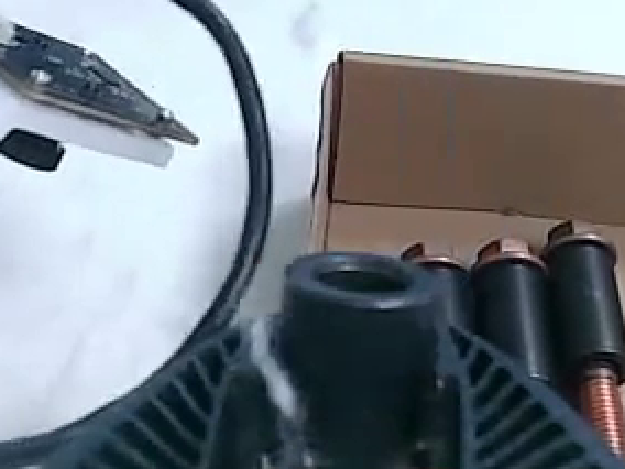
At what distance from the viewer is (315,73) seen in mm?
322

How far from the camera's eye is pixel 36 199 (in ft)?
0.911

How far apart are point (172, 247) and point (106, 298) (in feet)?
0.075

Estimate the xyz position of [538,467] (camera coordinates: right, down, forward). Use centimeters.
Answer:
(2.3, 2.4, 10.2)

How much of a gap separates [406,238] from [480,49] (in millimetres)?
96

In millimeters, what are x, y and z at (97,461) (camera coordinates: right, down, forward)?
(-22, 23, 104)

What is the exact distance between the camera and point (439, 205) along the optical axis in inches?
10.90

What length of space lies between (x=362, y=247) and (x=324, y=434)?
144 millimetres

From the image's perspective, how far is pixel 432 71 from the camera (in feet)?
0.806

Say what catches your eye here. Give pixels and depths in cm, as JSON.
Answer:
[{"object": "black sleeve", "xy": [348, 401], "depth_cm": 12.3}, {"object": "cardboard box", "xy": [608, 139], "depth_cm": 25.5}]

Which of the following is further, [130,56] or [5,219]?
[130,56]

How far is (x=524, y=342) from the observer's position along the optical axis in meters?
0.224

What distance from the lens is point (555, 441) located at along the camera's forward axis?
105 millimetres

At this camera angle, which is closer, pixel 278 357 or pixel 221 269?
pixel 278 357

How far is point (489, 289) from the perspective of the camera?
0.775ft

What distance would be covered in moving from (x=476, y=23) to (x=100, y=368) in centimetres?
18.6

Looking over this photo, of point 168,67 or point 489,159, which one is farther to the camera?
point 168,67

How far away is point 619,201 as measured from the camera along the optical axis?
0.269 m
